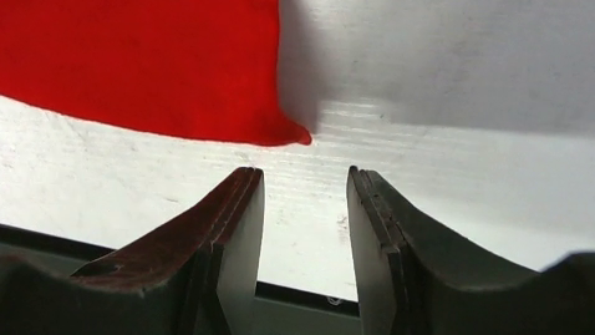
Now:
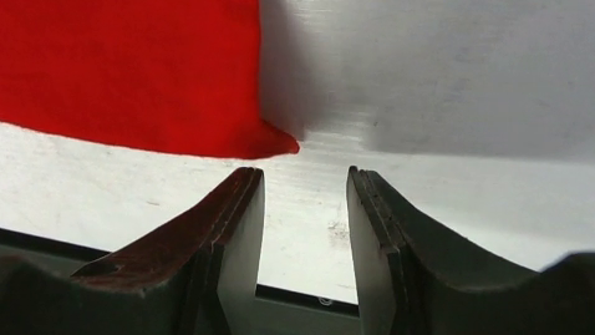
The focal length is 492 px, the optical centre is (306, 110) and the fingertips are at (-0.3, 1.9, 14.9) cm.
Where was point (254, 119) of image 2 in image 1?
[271, 109]
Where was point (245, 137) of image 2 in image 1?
[262, 126]
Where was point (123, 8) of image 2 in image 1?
[158, 6]
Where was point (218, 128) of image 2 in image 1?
[239, 115]
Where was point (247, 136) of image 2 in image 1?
[263, 125]
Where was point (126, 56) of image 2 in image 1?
[158, 50]
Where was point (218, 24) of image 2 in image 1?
[241, 20]
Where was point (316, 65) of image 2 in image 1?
[328, 59]
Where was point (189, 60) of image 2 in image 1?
[214, 53]
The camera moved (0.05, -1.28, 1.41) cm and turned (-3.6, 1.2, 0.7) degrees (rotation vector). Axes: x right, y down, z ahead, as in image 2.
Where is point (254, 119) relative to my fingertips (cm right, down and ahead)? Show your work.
Match in image 1: (271, 109)
Lens distortion: small
With the camera's turn undone = (271, 109) rotated by (3.6, -1.2, -0.7) degrees = (260, 79)
Shift in y = 79 - 119 = -40 px
Pixels from centre = 79 - 110 = -31 px
Depth = (focal length * move down - pixels from centre * move ahead) / shift = (492 * (-1.28) - (-31) * 1.41) / (-40) = (-629.76 - (-43.71)) / (-40) = -586.05 / (-40) = 14.7 cm
Right of the camera = (x - centre x) * depth / focal length = (254 - 306) * 14.7 / 492 = -1.6 cm
Down from the camera = (y - centre y) * depth / focal length = (119 - 110) * 14.7 / 492 = 0.3 cm
From the fingertips = (right, down, depth) - fingertips = (-1.6, 0.3, 14.7) - (-0.3, 1.9, 14.9) = (-1.3, -1.6, -0.2) cm
Between the fingers? maybe
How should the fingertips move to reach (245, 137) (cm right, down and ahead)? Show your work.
Match in image 1: (262, 126)
Lens distortion: small
With the camera's turn undone = (262, 126) rotated by (3.6, -1.2, -0.7) degrees = (252, 96)
Shift in y = 96 - 137 = -41 px
Pixels from centre = 96 - 110 = -14 px
Depth = (focal length * move down - pixels from centre * move ahead) / shift = (492 * (-1.28) - (-14) * 1.41) / (-41) = (-629.76 - (-19.74)) / (-41) = -610.02 / (-41) = 14.9 cm
Right of the camera = (x - centre x) * depth / focal length = (245 - 306) * 14.9 / 492 = -1.8 cm
Down from the camera = (y - centre y) * depth / focal length = (137 - 110) * 14.9 / 492 = 0.8 cm
From the fingertips = (right, down, depth) - fingertips = (-1.8, 0.8, 14.9) - (-0.3, 1.9, 14.9) = (-1.5, -1.1, 0.0) cm
Between the fingers? maybe
